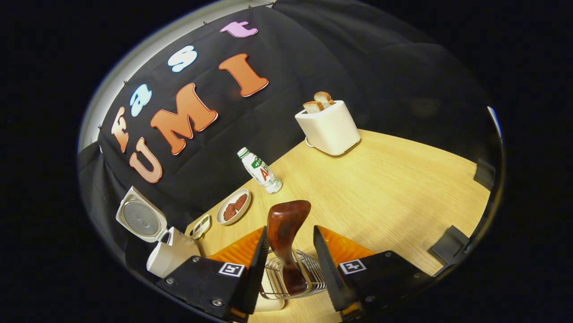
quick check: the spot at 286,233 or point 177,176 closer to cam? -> The spot at 286,233
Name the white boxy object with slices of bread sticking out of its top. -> A toaster
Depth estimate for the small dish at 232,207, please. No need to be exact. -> 52 centimeters
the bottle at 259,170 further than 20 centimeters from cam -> Yep
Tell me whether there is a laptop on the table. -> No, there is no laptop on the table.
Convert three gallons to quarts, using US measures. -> 12 quarts
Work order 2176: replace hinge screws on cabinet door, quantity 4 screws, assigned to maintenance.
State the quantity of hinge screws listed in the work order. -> 4 screws
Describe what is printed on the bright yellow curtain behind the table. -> The curtain behind the table is black, not yellow, and it has colourful letters on it.
